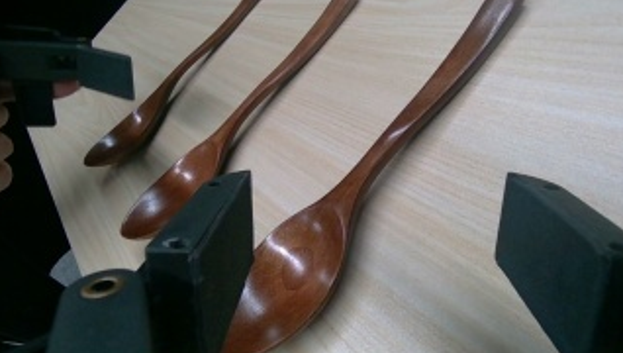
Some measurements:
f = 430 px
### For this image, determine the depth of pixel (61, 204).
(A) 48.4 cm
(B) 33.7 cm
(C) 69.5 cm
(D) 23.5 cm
B

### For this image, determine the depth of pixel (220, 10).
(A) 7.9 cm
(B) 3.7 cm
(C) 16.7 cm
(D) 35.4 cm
D

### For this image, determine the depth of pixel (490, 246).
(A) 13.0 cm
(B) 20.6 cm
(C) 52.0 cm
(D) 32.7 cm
A

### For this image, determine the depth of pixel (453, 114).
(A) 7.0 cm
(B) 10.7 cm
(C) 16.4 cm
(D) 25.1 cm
C

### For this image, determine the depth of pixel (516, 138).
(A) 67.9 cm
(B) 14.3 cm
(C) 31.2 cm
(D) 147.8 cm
B

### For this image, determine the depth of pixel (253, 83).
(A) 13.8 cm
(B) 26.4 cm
B

